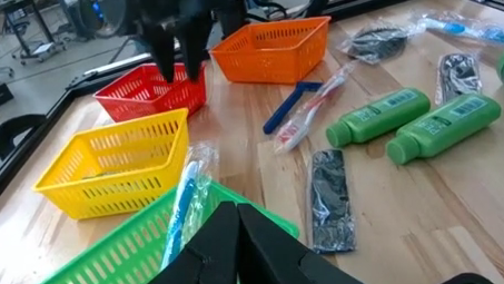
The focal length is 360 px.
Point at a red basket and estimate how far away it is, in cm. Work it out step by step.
Position in the image: (144, 86)
Edges: (94, 95), (204, 87)
Size in pixels = sqrt((204 - 94)^2 + (95 - 87)^2) = 110 px
Real size ≈ 16.7 cm
Depth = focal length * real size / size in pixels = 360 * 16.7 / 110 = 54.7 cm
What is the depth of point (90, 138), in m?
0.437
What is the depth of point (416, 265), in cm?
23.1
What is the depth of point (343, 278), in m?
0.062
